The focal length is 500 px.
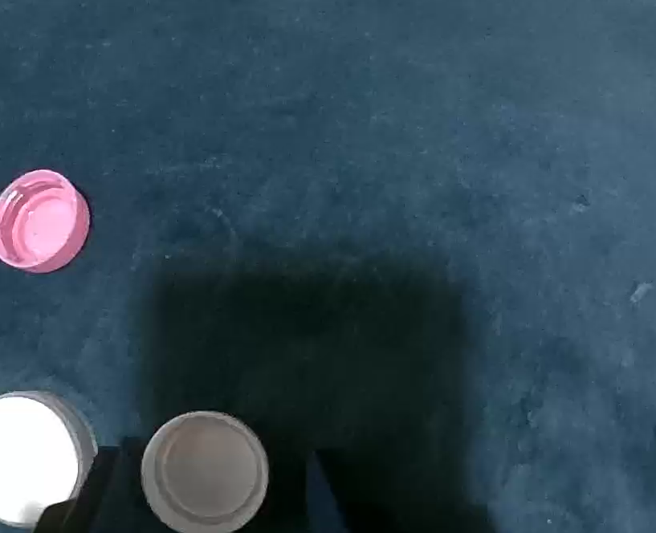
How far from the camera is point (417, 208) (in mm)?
163

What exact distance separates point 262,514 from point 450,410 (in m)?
0.065

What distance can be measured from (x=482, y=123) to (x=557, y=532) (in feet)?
0.468

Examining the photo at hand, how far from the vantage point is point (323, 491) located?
103 mm

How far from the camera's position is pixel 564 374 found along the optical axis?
0.490 ft

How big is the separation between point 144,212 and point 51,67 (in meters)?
0.089

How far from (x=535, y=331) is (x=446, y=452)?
4.9 cm

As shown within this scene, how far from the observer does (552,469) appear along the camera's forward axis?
140 mm

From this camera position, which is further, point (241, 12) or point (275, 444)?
point (241, 12)

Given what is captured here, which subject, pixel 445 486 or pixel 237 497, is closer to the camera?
pixel 237 497

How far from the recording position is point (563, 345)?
0.152 metres

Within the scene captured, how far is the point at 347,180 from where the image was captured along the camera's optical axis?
0.164 metres

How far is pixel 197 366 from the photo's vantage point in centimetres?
14.4

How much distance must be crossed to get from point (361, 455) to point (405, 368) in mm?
29

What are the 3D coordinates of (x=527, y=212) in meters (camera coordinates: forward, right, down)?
(0.165, 0.071, -0.021)

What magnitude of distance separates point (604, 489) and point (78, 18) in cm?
28.0

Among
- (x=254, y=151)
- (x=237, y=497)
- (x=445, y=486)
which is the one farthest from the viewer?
(x=254, y=151)

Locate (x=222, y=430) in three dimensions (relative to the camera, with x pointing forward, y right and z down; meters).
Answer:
(0.115, -0.025, 0.040)

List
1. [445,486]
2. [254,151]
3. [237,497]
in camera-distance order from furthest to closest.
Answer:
[254,151] → [445,486] → [237,497]

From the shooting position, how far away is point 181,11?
0.185 metres

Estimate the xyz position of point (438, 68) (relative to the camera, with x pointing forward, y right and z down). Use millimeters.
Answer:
(181, 46, -78)

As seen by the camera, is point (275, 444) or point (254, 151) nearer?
point (275, 444)

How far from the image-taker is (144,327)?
14.6 centimetres
